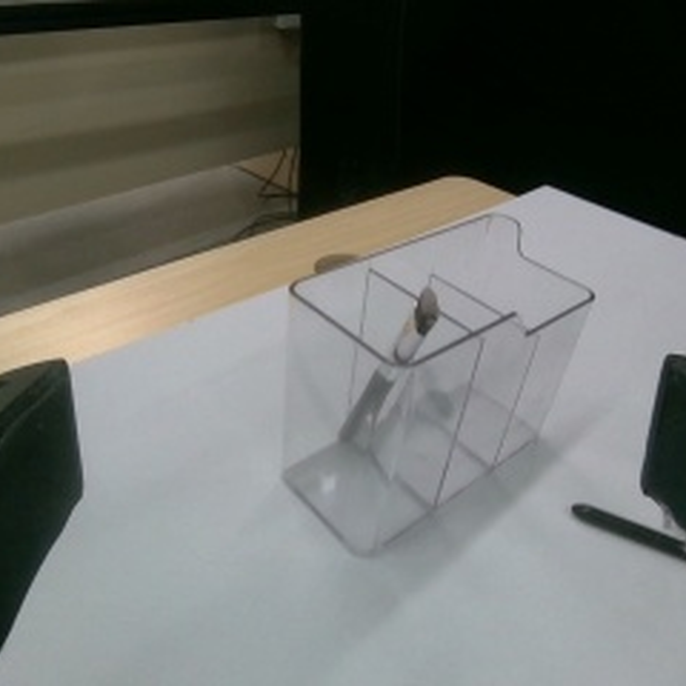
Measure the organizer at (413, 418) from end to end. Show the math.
True size: about 14.6 cm
Edges: (283, 452), (549, 268)
Size in pixels = sqrt((549 - 283)^2 + (452 - 268)^2) = 323 px
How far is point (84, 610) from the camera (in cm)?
22.8
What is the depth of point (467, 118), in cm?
127.0
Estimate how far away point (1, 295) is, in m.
1.550
